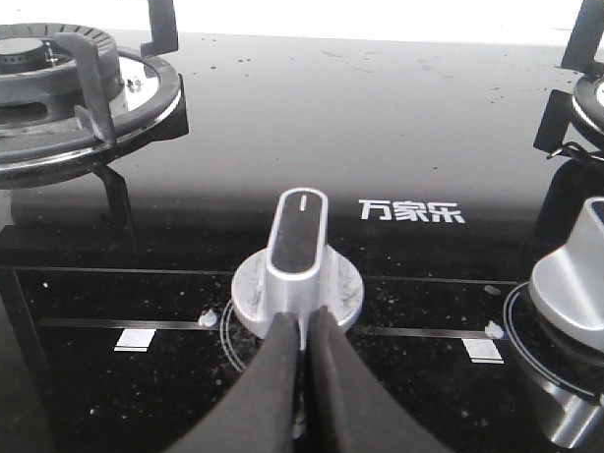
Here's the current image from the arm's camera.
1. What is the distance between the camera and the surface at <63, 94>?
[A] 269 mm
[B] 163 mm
A
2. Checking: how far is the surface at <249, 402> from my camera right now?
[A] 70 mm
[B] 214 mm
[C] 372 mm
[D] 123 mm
A
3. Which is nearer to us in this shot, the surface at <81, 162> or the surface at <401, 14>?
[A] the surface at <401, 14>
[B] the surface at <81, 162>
B
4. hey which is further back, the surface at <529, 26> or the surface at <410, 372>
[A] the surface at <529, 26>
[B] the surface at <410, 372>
A
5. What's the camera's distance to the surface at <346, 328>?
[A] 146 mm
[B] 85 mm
A
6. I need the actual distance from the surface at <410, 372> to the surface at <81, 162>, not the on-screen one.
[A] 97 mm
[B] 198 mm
B
